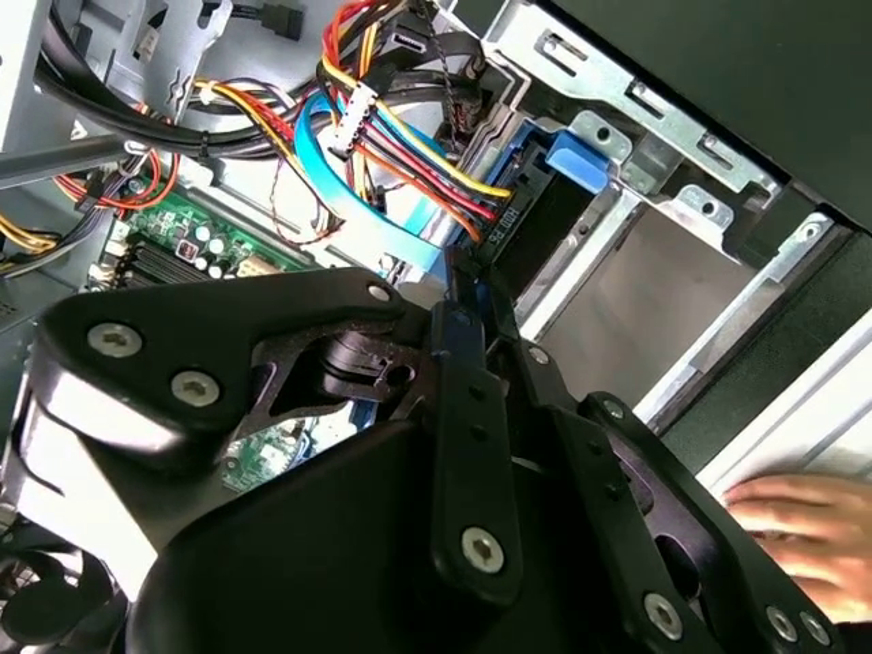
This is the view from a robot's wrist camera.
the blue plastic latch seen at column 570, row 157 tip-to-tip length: 1.7 centimetres.
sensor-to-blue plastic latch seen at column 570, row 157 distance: 13.8 centimetres.
